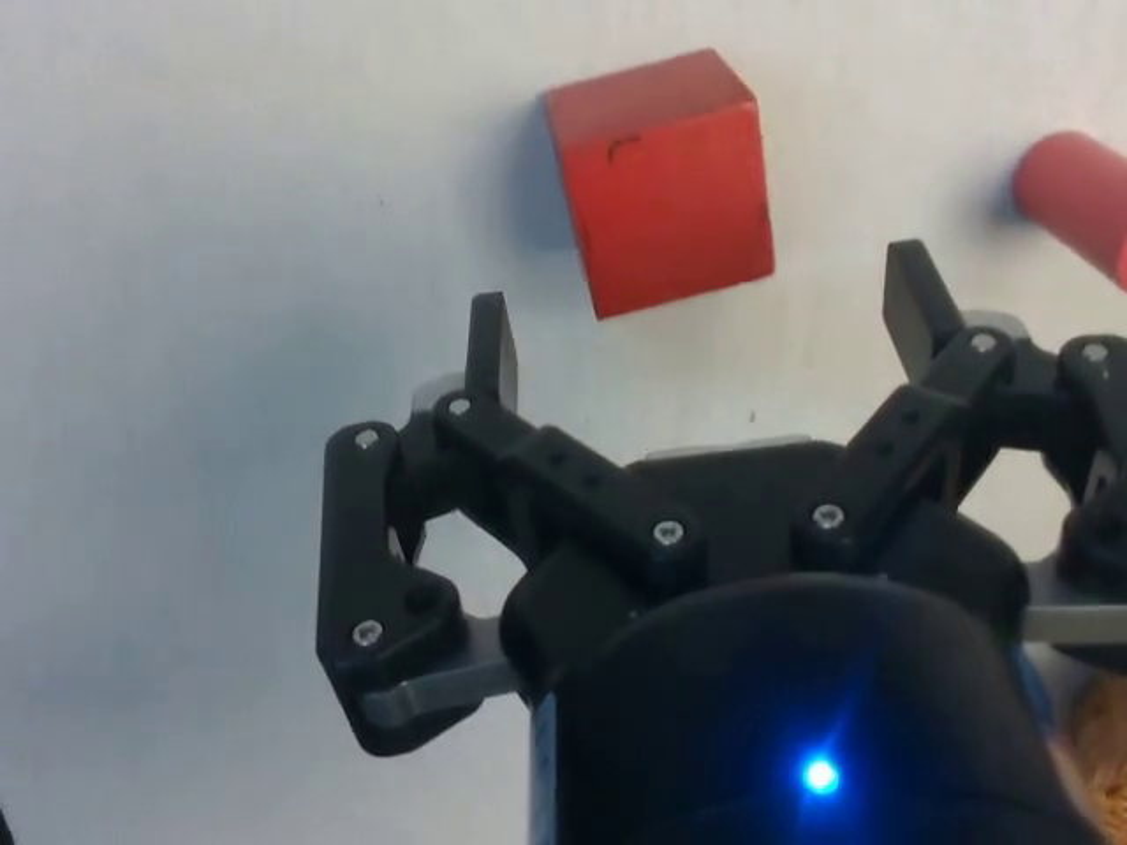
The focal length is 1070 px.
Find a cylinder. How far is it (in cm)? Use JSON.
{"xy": [1073, 194], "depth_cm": 30.6}
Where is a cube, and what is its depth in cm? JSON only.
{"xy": [661, 180], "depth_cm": 26.5}
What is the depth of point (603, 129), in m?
0.27
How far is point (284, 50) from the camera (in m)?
0.29
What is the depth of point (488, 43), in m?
0.29
